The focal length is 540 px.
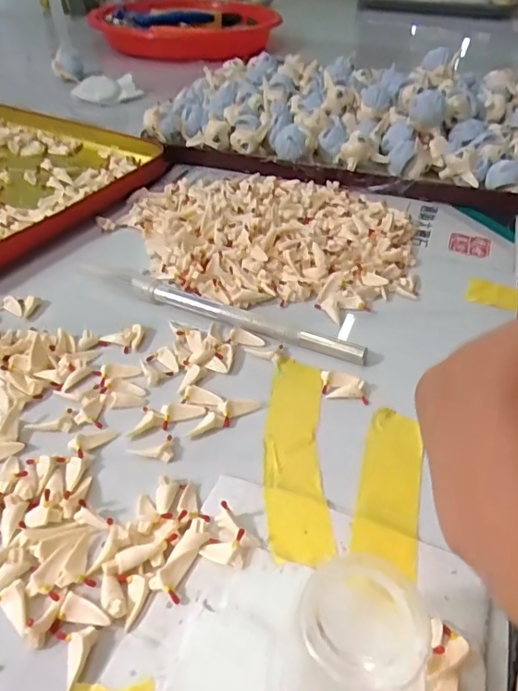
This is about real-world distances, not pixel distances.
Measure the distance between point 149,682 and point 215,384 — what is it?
110 mm

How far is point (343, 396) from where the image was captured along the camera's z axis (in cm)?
21.2

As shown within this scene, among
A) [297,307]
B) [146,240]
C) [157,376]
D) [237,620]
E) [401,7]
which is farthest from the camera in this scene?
[401,7]

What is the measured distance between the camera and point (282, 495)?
176 millimetres

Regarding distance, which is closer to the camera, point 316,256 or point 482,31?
point 316,256

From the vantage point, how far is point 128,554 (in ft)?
0.52

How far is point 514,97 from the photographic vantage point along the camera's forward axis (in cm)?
38.4

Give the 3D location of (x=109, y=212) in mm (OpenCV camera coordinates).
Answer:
(-90, -80, 331)

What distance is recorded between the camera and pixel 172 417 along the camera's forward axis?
20.3cm

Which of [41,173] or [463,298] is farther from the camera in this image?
[41,173]

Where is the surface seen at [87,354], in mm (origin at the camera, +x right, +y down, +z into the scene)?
(-72, 4, 230)

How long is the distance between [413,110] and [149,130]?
18.4cm

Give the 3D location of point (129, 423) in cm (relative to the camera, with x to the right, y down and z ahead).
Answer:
(-4.9, 3.0, 20.7)

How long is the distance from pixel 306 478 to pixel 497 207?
24.0 centimetres

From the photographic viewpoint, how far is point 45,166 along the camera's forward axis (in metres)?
0.38

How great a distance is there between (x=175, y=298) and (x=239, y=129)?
0.553 ft

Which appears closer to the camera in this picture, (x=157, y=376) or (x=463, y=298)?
(x=157, y=376)

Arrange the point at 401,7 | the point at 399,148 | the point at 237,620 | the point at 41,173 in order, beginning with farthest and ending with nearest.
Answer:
the point at 401,7
the point at 41,173
the point at 399,148
the point at 237,620

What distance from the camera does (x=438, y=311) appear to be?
259 millimetres

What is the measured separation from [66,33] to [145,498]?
30.41 inches

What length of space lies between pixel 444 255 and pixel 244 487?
0.19m

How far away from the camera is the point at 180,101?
0.41 metres

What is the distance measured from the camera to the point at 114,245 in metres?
0.30
